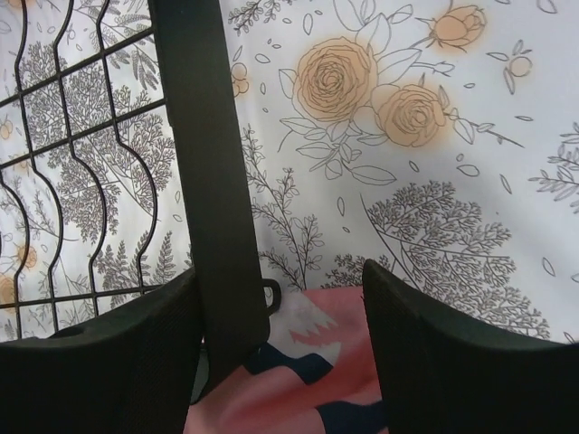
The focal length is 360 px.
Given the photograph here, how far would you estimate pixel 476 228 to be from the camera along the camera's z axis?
0.490 ft

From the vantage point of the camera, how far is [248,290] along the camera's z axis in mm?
150

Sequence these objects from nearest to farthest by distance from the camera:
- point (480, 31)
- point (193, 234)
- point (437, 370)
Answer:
1. point (437, 370)
2. point (193, 234)
3. point (480, 31)

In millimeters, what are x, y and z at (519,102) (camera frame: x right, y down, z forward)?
(92, -47, 141)

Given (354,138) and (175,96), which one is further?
(354,138)

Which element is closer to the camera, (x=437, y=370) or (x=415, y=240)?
(x=437, y=370)

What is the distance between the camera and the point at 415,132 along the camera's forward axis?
0.511 ft

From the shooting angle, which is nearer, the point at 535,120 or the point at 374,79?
the point at 535,120

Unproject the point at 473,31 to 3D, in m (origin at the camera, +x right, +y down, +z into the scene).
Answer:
(0.076, -0.078, 0.145)

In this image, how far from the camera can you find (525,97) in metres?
0.140

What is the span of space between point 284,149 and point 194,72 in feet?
0.190

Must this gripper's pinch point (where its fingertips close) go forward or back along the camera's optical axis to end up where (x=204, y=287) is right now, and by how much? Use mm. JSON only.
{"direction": "back", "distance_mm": 26}

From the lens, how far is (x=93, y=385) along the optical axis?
0.060 m

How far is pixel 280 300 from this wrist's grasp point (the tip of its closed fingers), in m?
0.041

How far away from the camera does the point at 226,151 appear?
152 mm

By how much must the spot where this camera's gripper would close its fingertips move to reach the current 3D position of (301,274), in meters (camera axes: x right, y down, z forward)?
(0.007, 0.008, 0.031)

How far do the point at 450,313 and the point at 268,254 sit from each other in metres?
0.110

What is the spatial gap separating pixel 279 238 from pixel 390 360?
0.299ft

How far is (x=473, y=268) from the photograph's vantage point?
5.94 inches

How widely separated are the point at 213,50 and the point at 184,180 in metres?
0.073

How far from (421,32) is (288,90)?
0.065 metres

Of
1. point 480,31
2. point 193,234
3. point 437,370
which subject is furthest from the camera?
point 480,31

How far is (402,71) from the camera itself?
15.6 centimetres

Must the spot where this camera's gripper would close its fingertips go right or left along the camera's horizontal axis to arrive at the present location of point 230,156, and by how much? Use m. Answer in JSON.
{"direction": "left", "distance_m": 0.024}

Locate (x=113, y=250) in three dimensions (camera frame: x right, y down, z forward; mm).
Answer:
(-113, 19, 226)

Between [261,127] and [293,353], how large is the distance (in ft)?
0.372

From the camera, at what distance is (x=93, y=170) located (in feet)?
0.747
